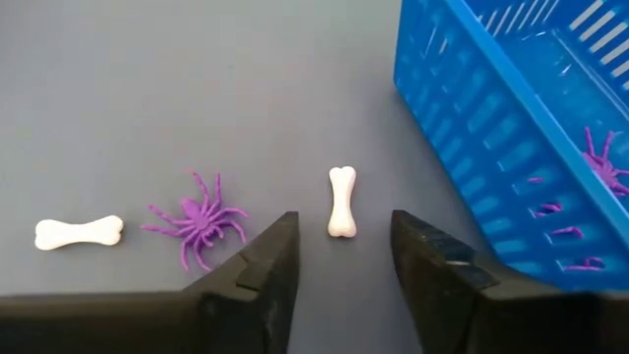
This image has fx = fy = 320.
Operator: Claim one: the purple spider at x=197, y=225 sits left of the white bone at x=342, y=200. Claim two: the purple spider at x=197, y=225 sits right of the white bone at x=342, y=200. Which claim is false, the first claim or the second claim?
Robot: the second claim
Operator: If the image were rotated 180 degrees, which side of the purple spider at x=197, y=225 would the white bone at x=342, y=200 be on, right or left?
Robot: left
